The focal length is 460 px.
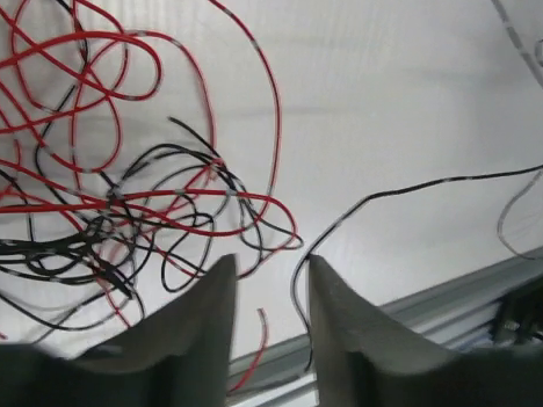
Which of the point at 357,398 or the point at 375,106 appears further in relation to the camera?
the point at 375,106

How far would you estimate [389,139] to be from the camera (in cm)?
24.8

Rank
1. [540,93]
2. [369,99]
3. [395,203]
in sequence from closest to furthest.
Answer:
[369,99] < [395,203] < [540,93]

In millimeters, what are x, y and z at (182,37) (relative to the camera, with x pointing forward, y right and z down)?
(161, -31, -58)

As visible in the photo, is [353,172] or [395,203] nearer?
[353,172]

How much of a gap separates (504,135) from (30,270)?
0.992ft

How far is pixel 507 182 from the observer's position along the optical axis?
0.351 meters

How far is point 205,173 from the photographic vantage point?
190 mm

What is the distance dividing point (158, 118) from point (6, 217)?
62 mm

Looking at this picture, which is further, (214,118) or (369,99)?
(369,99)

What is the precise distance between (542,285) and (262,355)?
375mm

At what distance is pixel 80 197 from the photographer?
0.164 metres

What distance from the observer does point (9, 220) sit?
0.505ft

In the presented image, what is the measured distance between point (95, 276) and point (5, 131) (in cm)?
6.4

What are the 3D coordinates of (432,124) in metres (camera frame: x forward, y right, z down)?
(0.264, 0.093, -0.046)

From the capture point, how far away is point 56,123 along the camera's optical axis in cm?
14.8

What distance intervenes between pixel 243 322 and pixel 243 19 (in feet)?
0.501

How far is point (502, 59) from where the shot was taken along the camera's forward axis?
27.6cm

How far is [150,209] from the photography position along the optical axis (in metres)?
0.182

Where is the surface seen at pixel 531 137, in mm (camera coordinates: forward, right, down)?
(342, 198, -50)

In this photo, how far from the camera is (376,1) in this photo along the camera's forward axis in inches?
7.96

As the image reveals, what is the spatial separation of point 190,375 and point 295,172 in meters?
0.158

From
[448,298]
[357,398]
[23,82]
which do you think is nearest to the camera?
[357,398]
